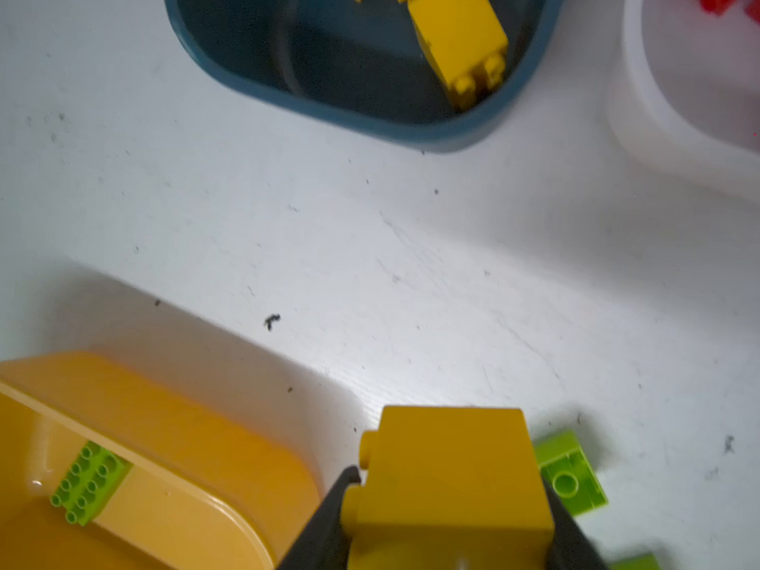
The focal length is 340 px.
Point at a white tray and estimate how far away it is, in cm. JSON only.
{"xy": [706, 81], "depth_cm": 17.3}
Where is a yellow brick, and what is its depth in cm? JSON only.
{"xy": [447, 523], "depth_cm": 7.1}
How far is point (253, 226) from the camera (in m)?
0.215
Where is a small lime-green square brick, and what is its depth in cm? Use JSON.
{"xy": [562, 463], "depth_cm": 18.5}
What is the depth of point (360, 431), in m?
0.219
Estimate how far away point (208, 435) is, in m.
0.203
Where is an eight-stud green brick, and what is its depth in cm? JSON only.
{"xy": [99, 469], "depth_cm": 23.2}
